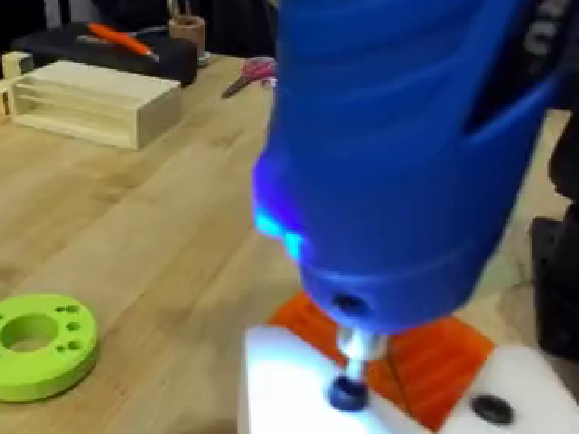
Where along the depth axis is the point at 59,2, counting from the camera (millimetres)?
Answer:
2274 mm
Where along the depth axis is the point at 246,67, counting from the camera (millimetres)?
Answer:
965 mm
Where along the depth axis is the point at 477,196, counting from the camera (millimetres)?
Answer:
119 mm
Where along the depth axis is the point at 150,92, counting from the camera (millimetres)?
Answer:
683 mm
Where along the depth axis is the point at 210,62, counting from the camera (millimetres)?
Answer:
987 mm
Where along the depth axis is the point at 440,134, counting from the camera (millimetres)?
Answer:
109 mm
